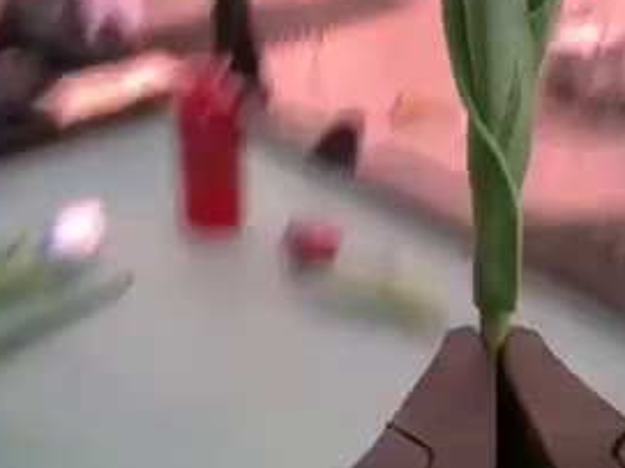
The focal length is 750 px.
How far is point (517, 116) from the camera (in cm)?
11.1
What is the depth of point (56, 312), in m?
0.528
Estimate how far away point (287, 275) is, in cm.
60.0
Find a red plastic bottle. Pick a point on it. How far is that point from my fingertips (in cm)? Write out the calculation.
Where the fingertips would meet: at (498, 366), depth ≈ 10.9 cm
Red plastic bottle: at (211, 109), depth ≈ 56.7 cm
Forward = object depth − fingertip depth = 56.7 − 10.9 = 45.8 cm
Right of the fingertips ≈ -17.4 cm
Down from the fingertips ≈ -11.7 cm
Distance = √(forward² + right² + down²) = √(45.8² + (-17.4)² + (-11.7)²) = 50.4 cm
